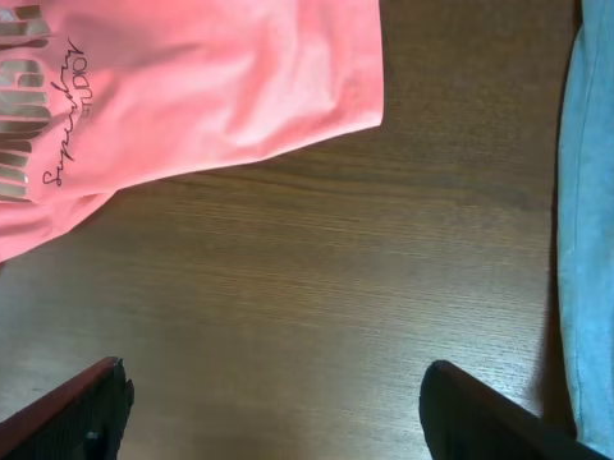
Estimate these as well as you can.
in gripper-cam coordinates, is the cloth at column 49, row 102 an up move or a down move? Up
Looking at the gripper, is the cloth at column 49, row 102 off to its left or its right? Left
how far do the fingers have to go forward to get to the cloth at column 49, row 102 About 25.9 centimetres
